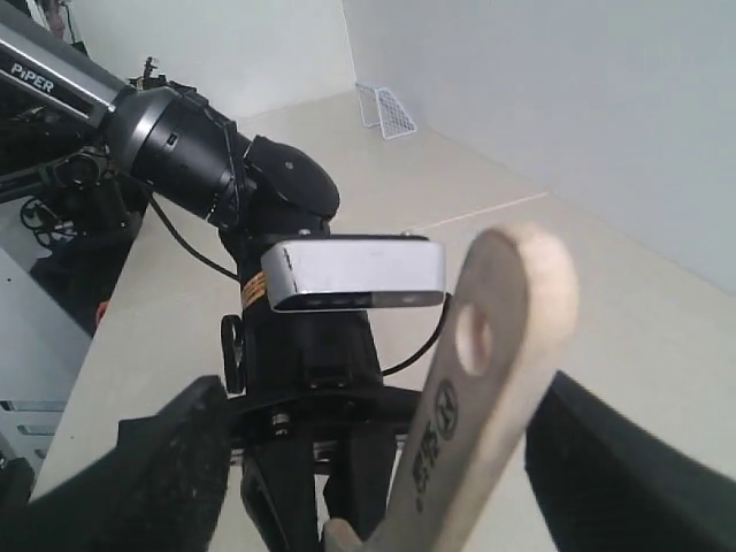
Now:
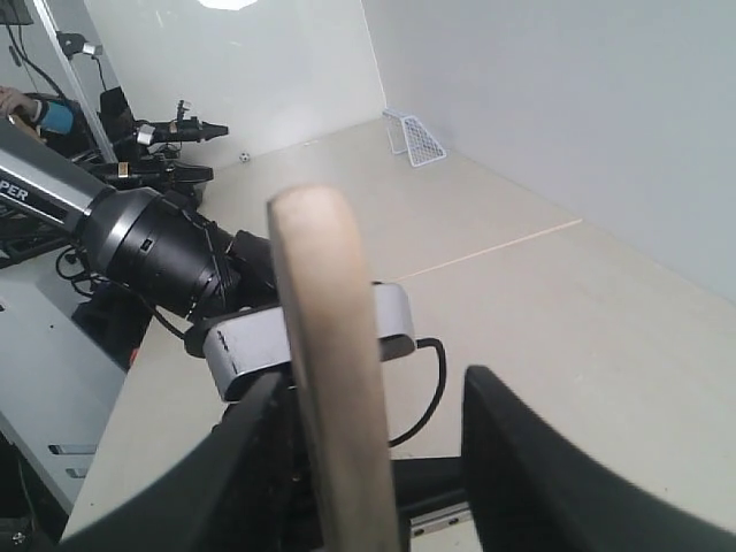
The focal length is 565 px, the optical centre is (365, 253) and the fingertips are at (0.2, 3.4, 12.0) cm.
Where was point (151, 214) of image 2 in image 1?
[174, 111]
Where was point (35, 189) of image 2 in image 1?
[62, 81]
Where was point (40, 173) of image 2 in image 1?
[67, 66]
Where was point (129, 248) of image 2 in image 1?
[155, 143]
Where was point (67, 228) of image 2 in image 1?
[92, 123]
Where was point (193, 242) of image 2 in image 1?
[214, 140]
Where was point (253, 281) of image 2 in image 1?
[268, 192]
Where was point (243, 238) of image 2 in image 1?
[260, 143]
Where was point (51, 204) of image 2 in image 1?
[78, 97]
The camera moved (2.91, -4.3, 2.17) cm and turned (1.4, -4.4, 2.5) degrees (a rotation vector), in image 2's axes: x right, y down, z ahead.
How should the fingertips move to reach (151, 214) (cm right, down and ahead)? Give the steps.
In image 1: (174, 111)
Lens distortion: small
With the camera's turn undone = (174, 111) rotated by (-1.4, 4.4, -2.5) degrees = (217, 136)
Disparity in y = 136 - 214 = -78 px
Pixels from centre = 136 - 253 = -117 px
Depth = (focal length × move down - pixels from centre × move ahead) / disparity = (565 × (-4.3) - (-117) × 2.17) / (-78) = (-2429.5 - (-253.89)) / (-78) = -2175.61 / (-78) = 27.9 cm
Right of the camera = (x - centre x) × depth / focal length = (151 - 365) × 27.9 / 565 = -10.6 cm
Down from the camera = (y - centre y) × depth / focal length = (214 - 253) × 27.9 / 565 = -1.9 cm
From the fingertips = (right, down, depth) - fingertips = (-10.6, -1.9, 27.9) - (0.2, 3.4, 12.0) = (-10.8, -5.3, 15.9) cm
Is that point where the fingertips would close? no
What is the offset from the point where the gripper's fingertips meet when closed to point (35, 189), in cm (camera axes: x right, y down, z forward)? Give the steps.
In image 1: (62, 81)
Lens distortion: small
With the camera's turn undone = (62, 81) rotated by (-1.4, 4.4, -2.5) degrees = (111, 114)
Disparity in x = 111 - 35 = 76 px
Pixels from centre = 111 - 365 = -254 px
Depth = (focal length × move right - pixels from centre × move ahead) / disparity = (565 × 2.91 - (-254) × 2.17) / 76 = (1644.15 - (-551.18)) / 76 = 2195.33 / 76 = 28.9 cm
Right of the camera ≈ -16.7 cm
Down from the camera ≈ -3.3 cm
From the fingertips = (right, down, depth) - fingertips = (-16.7, -3.3, 28.9) - (0.2, 3.4, 12.0) = (-16.9, -6.7, 16.9) cm
Is that point where the fingertips would close? no
